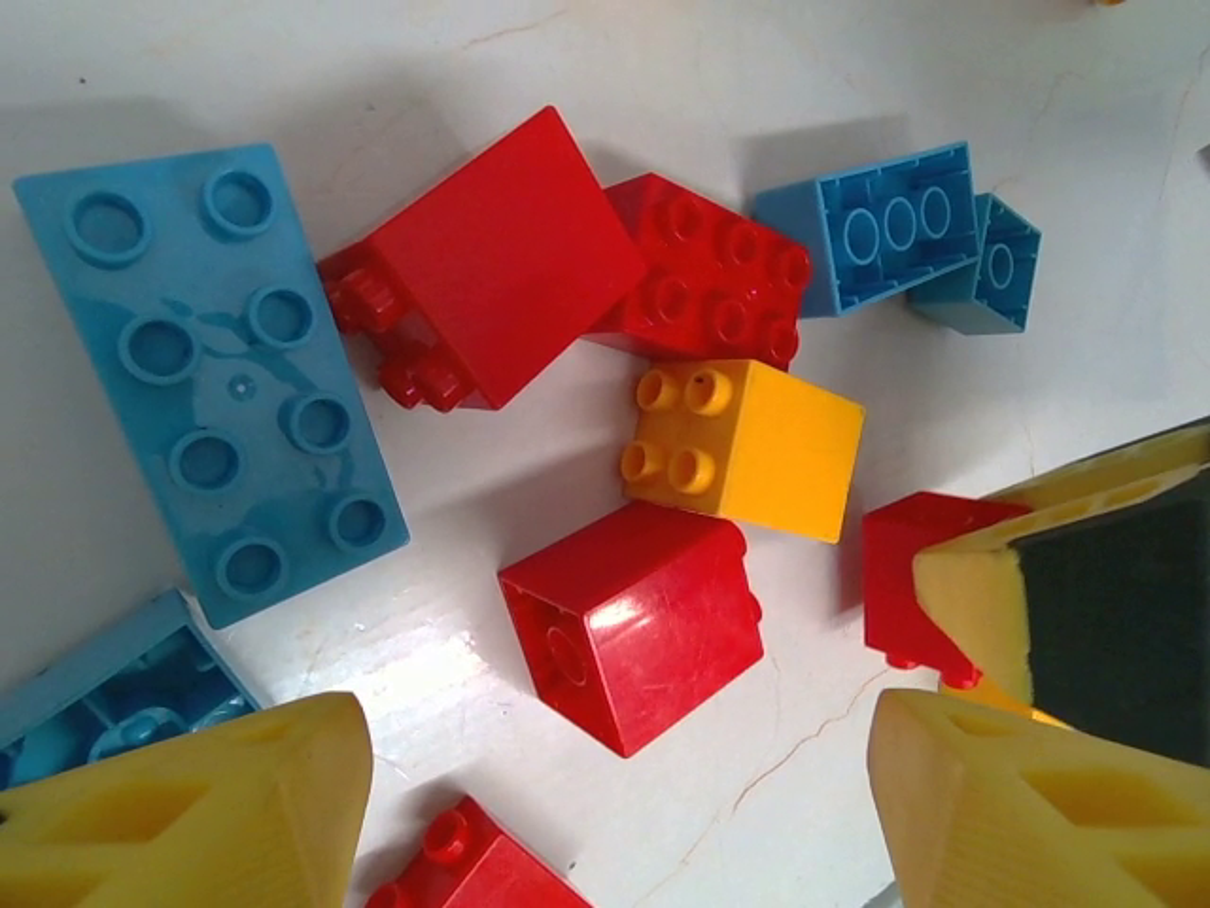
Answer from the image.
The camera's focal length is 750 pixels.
the yellow lego @ (749, 447) longest visible dimension:
48 millimetres
the yellow lego @ (749, 447)_width:
32 millimetres
the yellow lego @ (749, 447) or the long blue lego @ (208, 367) nearer camera:
the long blue lego
